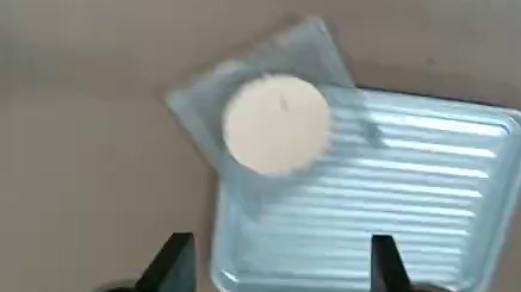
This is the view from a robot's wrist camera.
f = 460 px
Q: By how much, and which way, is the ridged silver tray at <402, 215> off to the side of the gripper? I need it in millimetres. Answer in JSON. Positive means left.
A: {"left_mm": -87}
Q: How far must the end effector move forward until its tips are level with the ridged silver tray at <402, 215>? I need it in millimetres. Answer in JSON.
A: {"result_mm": 247}
